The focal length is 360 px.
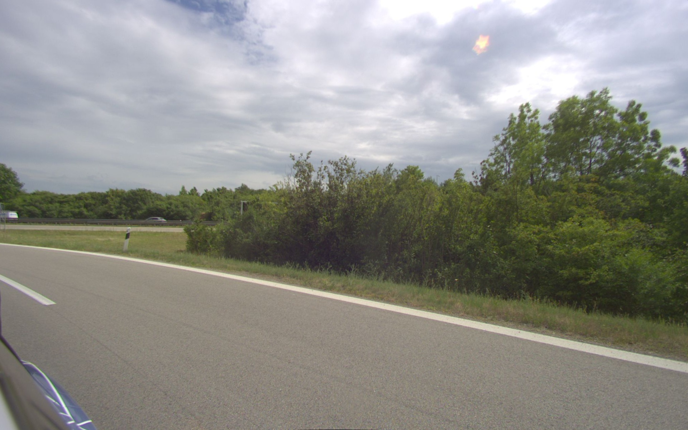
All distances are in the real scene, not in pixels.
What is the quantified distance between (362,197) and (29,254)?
568 inches

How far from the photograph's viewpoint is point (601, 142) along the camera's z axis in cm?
1500

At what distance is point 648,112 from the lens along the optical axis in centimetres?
1442

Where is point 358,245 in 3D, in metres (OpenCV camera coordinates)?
(0.75, 1.16, 13.22)

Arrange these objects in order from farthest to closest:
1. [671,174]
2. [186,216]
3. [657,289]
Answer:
[186,216], [671,174], [657,289]

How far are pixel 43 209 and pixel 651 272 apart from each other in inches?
3376

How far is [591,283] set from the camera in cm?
842

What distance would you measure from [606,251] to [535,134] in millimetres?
9233

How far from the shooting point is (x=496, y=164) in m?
18.5

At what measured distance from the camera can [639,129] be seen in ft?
43.6

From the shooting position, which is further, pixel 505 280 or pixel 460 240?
pixel 460 240

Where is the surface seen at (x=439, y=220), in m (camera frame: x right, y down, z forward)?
(3.76, 0.24, 13.26)

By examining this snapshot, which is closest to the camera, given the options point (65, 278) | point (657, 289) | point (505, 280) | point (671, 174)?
point (657, 289)

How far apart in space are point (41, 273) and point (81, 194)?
255ft

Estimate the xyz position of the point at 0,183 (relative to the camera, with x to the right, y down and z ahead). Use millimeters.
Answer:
(-69026, -5983, 72874)

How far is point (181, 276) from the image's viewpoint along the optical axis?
911cm

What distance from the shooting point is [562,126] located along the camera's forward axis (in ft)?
51.2

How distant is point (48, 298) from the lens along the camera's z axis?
675 centimetres

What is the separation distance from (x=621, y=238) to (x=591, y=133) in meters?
8.27

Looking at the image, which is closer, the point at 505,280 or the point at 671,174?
the point at 505,280

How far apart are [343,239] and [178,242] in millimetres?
23729

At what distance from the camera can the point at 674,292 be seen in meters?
7.60

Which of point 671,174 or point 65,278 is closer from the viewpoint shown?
point 65,278
